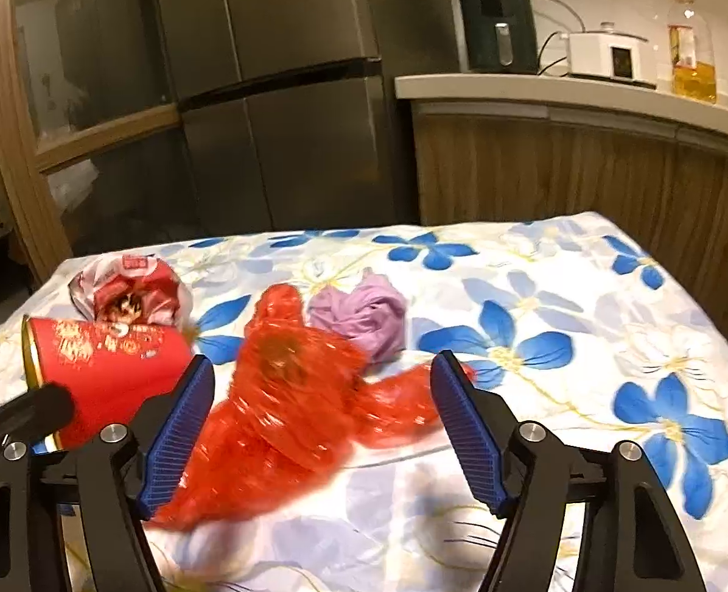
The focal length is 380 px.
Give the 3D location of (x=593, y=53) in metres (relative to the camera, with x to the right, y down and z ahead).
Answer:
(0.604, -0.580, 0.649)

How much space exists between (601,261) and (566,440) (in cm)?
23.6

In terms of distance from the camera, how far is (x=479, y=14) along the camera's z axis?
774 millimetres

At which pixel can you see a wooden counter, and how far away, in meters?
(601, 92), 0.524 meters

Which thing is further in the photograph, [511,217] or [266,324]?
[511,217]

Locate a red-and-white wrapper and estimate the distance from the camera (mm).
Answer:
[126,293], 213 mm

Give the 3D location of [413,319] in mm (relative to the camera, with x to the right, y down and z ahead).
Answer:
(33, 16, 251)

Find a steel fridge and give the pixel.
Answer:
(279,61)

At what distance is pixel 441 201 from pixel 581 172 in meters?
0.34

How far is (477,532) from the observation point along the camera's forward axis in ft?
0.41

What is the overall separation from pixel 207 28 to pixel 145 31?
0.39 m

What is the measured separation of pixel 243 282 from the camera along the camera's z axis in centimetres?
30.9

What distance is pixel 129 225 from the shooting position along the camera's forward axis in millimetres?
1042

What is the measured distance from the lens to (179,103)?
0.97 m

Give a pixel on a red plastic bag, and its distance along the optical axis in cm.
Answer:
[303,396], 14.8 cm

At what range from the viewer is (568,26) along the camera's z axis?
32.07 inches

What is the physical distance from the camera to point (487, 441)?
7.7cm

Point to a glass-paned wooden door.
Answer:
(41, 92)

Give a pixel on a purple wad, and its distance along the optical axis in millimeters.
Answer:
(364, 317), 200 millimeters

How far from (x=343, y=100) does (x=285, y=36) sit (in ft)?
0.69

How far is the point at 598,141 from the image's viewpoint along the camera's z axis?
0.59m

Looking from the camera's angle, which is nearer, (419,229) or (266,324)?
(266,324)

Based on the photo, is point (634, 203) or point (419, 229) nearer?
point (419, 229)
